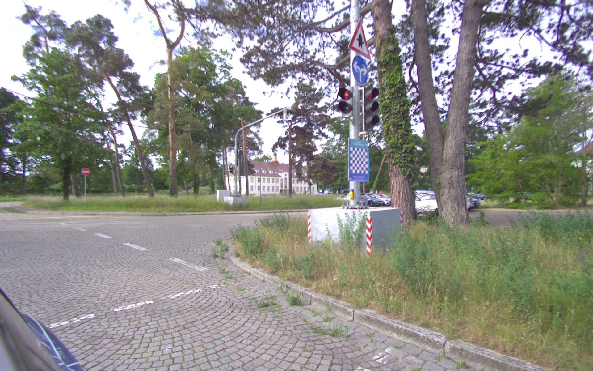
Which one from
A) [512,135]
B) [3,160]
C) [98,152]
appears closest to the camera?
[512,135]

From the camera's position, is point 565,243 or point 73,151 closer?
point 565,243

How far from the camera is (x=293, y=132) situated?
38859 mm

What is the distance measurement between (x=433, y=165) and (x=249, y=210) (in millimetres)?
17331

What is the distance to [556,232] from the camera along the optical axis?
6.25m

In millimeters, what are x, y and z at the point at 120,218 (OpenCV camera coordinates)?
(-10814, 2056, 19448)

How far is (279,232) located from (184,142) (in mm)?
17787

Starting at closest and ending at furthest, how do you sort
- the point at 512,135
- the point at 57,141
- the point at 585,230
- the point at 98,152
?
the point at 585,230, the point at 512,135, the point at 57,141, the point at 98,152

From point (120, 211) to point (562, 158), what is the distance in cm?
3211

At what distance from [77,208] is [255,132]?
4465 centimetres

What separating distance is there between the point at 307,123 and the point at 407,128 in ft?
112

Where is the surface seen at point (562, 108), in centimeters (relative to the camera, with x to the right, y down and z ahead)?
(1964, -535, 2233)

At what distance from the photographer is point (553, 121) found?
22.9 metres

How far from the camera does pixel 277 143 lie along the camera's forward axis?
41.2 meters

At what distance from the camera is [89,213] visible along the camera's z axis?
76.0 feet

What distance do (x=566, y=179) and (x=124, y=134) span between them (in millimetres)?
63574

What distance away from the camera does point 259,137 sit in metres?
64.9

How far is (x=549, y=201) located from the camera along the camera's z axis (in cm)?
2251

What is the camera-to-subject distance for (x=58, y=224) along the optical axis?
14.7 metres

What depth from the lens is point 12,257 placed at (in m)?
6.92

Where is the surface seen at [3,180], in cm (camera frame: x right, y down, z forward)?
(-7344, -102, 7857)

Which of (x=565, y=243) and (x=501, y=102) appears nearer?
(x=565, y=243)
